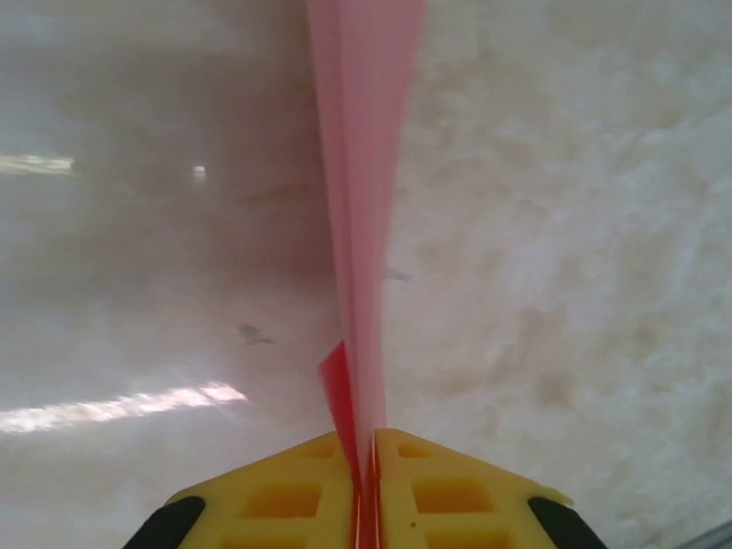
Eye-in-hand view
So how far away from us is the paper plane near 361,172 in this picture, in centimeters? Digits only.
15.5
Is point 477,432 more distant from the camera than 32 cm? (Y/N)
N
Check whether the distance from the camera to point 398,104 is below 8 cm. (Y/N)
N
